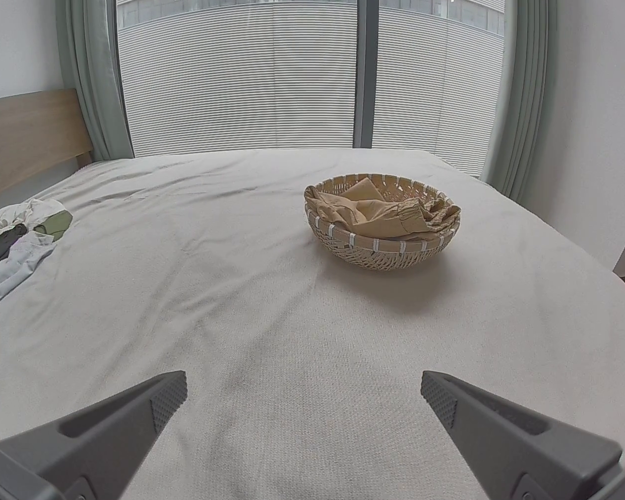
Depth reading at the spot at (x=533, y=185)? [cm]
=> 128.4
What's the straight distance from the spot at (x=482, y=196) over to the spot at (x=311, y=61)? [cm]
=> 110.8
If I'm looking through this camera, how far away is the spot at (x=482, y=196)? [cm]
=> 73.6
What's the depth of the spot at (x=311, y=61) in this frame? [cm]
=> 119.6
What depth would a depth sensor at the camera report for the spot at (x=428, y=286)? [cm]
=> 36.5
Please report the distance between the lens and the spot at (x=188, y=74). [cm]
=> 114.7
